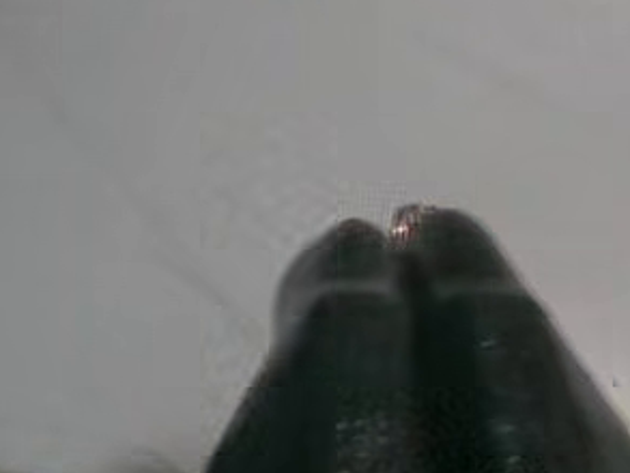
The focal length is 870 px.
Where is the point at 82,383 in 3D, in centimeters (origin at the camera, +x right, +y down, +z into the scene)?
(-4.7, 3.0, 17.8)

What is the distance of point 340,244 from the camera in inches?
3.57

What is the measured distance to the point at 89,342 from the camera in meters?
0.189

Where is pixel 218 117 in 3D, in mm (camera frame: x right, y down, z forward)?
(-28, -35, 259)

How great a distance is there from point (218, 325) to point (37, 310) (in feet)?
0.145

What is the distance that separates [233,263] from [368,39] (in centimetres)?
11.6

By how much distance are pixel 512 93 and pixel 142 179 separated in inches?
4.18

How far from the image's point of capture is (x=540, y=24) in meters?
0.279

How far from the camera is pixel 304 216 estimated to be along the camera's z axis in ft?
0.704

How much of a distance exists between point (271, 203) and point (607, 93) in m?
0.099

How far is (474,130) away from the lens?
235 millimetres

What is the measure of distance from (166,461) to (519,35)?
182 mm

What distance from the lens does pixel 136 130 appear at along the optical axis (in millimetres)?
260

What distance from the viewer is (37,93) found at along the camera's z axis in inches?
11.41

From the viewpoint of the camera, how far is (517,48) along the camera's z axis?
26.8cm

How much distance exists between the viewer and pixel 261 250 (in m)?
0.206

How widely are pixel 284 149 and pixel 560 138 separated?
0.073 meters

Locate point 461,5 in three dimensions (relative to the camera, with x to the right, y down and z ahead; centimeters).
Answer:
(5.1, -8.0, 30.0)

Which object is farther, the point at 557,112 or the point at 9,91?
the point at 9,91
